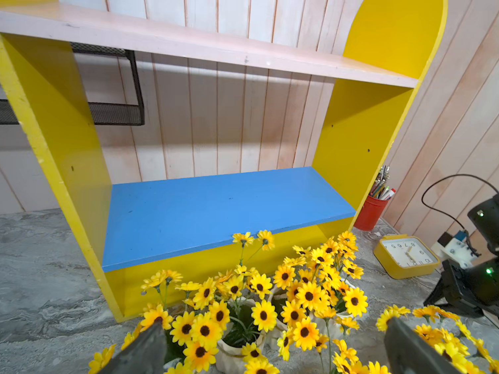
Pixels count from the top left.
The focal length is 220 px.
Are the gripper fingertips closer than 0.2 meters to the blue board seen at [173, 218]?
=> No
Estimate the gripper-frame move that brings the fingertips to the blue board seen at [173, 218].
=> Left 0.179 meters, then down 0.112 meters, then forward 0.278 meters
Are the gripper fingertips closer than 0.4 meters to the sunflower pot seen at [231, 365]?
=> Yes
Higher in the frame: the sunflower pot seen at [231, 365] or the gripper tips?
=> The gripper tips
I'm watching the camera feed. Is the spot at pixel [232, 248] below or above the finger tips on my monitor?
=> Above
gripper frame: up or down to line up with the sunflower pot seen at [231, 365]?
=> Down
